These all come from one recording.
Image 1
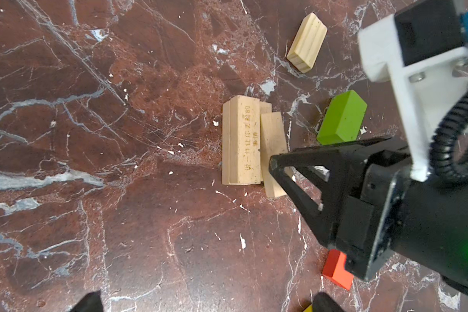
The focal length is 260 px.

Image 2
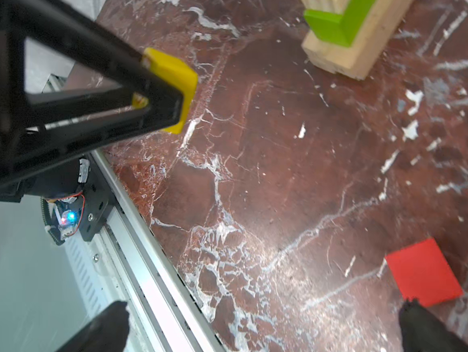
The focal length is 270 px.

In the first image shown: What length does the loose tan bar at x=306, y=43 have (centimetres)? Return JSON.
{"estimate_cm": 6.5}
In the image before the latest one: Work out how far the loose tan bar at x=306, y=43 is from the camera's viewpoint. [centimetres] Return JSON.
{"estimate_cm": 29.7}
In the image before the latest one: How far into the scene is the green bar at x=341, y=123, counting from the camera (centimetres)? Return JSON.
{"estimate_cm": 29.0}
